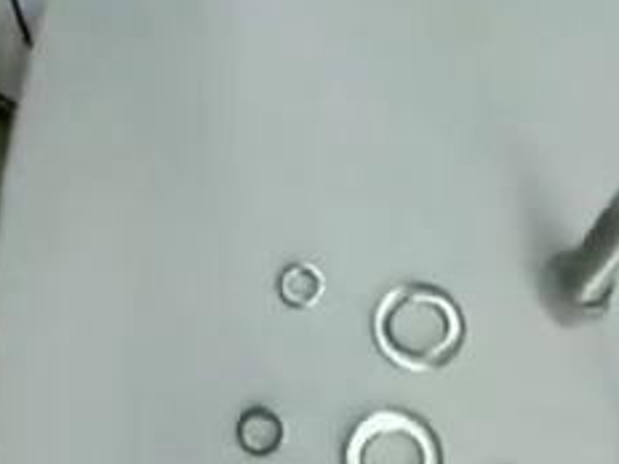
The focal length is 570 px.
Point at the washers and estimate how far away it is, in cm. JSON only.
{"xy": [393, 457], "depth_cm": 19.0}
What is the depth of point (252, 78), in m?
0.27
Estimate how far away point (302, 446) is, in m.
0.19
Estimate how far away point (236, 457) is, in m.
0.19
